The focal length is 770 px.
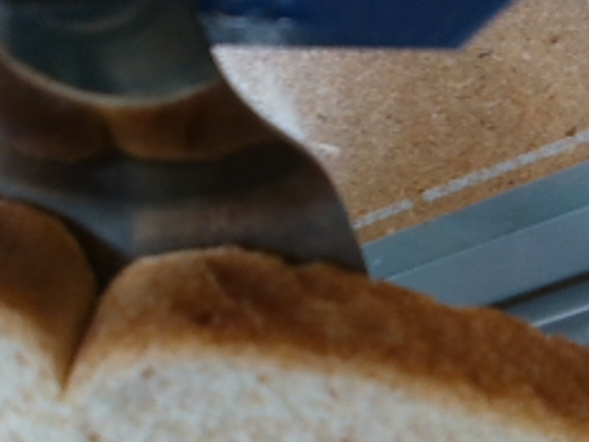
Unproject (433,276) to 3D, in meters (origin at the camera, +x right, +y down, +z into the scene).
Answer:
(0.031, 0.013, 0.175)

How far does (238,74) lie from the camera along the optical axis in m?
0.238

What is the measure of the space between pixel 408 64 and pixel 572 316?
10.0 centimetres

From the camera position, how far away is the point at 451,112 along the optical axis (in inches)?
9.25

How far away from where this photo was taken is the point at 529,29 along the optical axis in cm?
22.8

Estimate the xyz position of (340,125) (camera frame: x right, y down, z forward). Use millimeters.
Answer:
(14, -30, 239)

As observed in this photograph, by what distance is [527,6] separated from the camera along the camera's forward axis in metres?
0.226

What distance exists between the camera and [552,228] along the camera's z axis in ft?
0.561

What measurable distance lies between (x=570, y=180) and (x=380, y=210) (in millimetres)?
42

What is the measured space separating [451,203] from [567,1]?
88 millimetres

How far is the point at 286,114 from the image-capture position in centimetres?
24.0

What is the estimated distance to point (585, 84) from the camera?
23.0 centimetres

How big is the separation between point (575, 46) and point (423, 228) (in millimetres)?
90

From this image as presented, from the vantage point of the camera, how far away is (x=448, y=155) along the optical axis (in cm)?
23.8

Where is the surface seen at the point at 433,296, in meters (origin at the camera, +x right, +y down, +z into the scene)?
(0.031, 0.017, 0.175)

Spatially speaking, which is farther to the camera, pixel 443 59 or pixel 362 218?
pixel 443 59

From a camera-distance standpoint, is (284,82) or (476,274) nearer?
(476,274)

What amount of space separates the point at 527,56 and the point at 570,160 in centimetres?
6.8

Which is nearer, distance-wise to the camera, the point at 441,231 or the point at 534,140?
the point at 441,231

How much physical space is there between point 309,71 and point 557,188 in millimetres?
92

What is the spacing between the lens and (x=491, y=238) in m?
0.174
